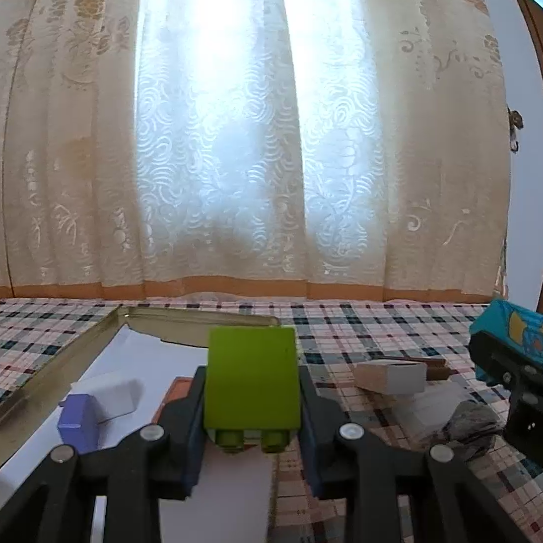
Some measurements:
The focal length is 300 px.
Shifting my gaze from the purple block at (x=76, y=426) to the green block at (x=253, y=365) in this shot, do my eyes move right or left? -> right
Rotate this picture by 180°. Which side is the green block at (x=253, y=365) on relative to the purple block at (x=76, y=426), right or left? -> left
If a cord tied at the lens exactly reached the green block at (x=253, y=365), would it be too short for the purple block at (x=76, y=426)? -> yes
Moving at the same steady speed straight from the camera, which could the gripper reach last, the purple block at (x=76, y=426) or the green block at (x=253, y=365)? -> the purple block
